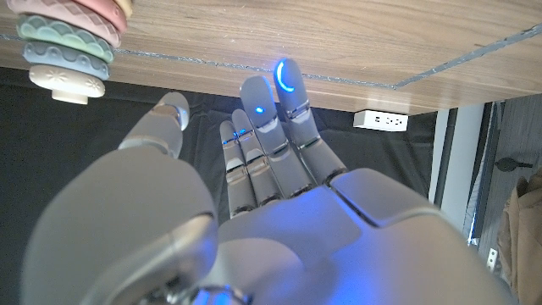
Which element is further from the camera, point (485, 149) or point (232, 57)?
point (485, 149)

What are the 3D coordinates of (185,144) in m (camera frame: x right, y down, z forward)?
(-0.265, -0.038, 0.620)

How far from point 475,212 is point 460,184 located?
0.208 metres

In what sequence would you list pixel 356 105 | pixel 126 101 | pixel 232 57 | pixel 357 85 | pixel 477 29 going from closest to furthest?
pixel 477 29 → pixel 232 57 → pixel 357 85 → pixel 356 105 → pixel 126 101

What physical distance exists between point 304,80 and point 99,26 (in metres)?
0.322

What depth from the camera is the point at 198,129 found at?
0.620 m

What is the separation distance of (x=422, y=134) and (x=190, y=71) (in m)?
0.709

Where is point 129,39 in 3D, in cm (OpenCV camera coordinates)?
(-22.1, -17.3, 30.4)

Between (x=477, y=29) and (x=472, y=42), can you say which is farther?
(x=472, y=42)

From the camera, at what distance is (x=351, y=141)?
2.128 feet

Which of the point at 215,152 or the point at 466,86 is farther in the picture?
the point at 215,152

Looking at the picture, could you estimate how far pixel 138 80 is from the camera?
55.0 cm

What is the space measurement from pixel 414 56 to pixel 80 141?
878 mm

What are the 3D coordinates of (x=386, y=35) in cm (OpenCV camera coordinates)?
(13.9, -13.0, 22.0)

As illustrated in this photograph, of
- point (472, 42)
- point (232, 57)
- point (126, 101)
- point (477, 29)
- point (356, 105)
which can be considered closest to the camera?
point (477, 29)

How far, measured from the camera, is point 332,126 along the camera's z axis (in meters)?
0.644

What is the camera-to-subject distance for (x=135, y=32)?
281mm

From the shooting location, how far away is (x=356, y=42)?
24.1cm

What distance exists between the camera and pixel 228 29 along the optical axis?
0.245 m

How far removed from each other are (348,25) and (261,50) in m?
0.128

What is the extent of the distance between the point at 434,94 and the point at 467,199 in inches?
64.78

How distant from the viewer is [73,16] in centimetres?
16.2

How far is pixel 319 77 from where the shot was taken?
371 mm
